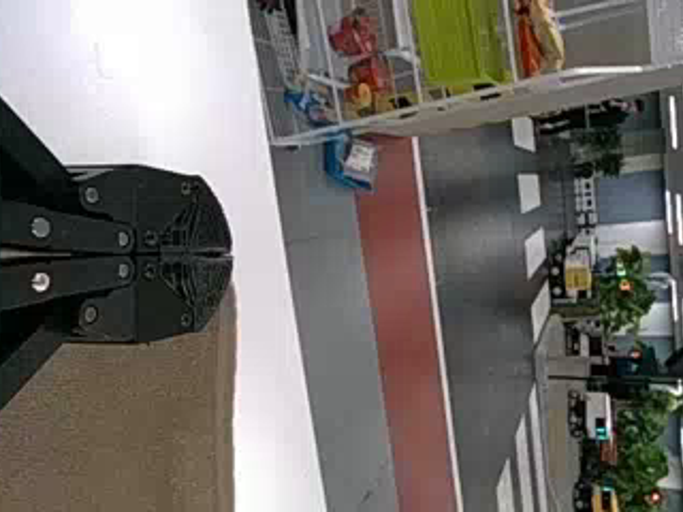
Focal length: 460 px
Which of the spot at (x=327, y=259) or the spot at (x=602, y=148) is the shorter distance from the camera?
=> The spot at (x=327, y=259).
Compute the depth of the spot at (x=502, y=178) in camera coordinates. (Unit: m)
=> 5.36 m.
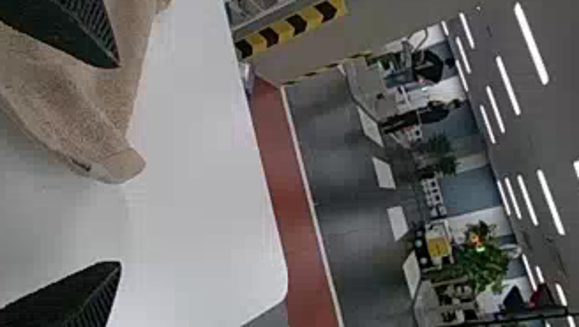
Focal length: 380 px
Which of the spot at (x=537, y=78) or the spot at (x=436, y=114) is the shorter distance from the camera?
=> The spot at (x=537, y=78).
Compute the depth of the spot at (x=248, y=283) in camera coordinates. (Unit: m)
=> 0.42 m.
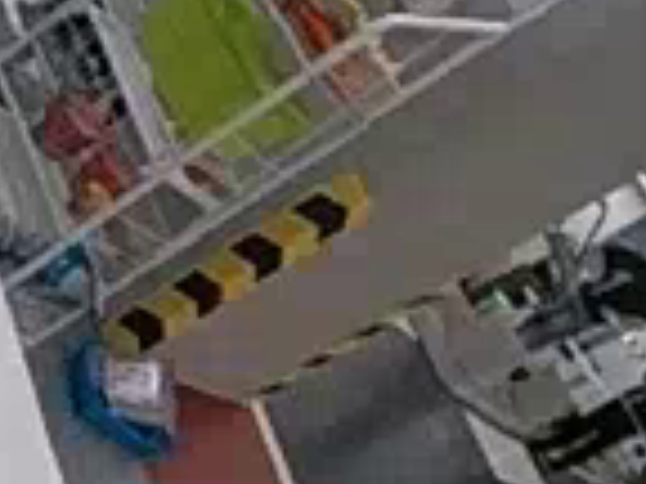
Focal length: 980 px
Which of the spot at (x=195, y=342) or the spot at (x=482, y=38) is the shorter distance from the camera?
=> The spot at (x=482, y=38).
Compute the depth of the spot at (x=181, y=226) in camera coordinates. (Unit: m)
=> 2.43 m.
